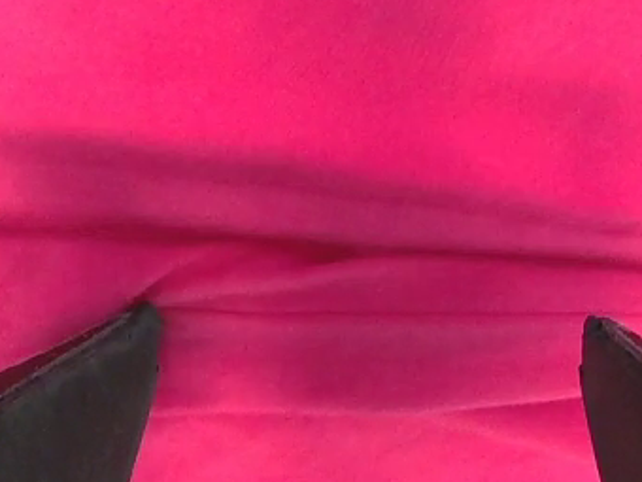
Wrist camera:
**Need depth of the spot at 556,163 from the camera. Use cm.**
About 15.6 cm

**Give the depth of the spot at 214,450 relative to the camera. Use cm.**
About 17.5 cm

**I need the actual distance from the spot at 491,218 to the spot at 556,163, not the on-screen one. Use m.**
About 0.018 m

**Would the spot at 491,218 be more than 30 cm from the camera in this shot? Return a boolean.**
False

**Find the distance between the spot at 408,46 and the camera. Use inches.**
About 5.6 in

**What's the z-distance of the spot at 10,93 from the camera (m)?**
About 0.131 m

